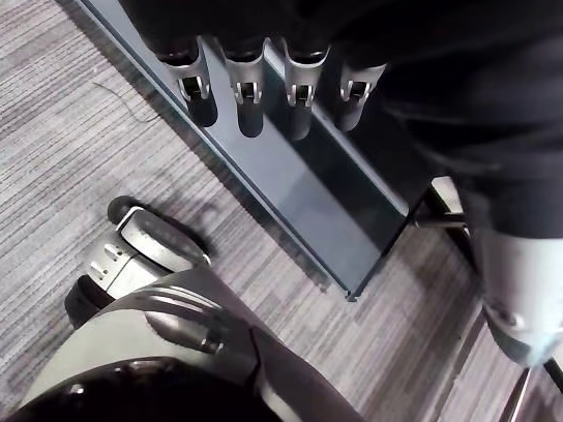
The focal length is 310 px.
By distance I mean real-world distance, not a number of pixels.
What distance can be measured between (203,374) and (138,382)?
24 millimetres

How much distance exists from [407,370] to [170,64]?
86.9cm

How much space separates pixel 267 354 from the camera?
0.142 meters

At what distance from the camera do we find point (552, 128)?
2.45 inches

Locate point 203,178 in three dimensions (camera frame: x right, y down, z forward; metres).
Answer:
(-0.152, -0.064, 0.621)

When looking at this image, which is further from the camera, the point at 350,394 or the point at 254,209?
the point at 350,394

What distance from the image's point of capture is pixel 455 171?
8.3 cm

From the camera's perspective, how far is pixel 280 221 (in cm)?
51.6

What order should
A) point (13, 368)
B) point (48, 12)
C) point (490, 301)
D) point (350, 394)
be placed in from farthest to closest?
point (350, 394) → point (48, 12) → point (13, 368) → point (490, 301)

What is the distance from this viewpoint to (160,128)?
0.596 m

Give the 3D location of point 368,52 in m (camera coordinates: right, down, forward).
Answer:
(0.018, -0.034, 0.066)

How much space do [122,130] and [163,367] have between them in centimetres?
54.2

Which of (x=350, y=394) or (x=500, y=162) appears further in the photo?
(x=350, y=394)

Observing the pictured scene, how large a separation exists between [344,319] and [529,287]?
0.653 m

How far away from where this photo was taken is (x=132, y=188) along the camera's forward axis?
22.46 inches

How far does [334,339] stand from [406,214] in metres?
0.317

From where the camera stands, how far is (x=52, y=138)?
52.8 cm

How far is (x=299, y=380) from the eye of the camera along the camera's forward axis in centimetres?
14.0

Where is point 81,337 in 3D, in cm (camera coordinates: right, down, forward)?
(-9.4, 6.0, 15.2)

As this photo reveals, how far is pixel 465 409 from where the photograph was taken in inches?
33.30

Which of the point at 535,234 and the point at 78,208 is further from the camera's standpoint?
the point at 78,208

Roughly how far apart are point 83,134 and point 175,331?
52.8cm

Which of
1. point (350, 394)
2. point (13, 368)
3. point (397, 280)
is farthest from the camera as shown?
point (397, 280)
